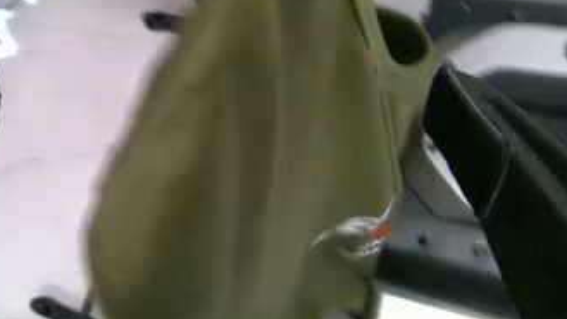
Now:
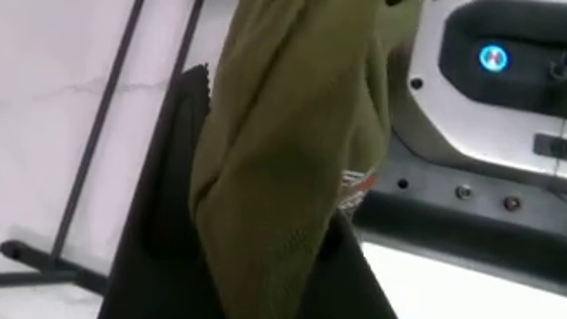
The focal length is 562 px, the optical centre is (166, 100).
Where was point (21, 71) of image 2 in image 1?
[59, 131]
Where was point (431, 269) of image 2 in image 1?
out of view
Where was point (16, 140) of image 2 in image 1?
[51, 197]
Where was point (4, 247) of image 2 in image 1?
[34, 303]
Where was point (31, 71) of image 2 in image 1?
[69, 131]
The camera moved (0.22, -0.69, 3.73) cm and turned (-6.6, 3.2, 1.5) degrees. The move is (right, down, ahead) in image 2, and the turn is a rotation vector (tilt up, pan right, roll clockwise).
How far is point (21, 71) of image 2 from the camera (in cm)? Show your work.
Match in image 1: (59, 131)
Lens distortion: small
Corrected for the turn = (59, 131) rotated by (6.6, -3.2, -1.5) degrees = (26, 69)
Parallax in x = 26 - 21 = 5 px, too small to triangulate
Estimated depth: about 135.9 cm
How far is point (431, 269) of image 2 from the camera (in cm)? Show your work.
Match in image 1: out of view, so can't triangulate
Estimated depth: about 30.1 cm
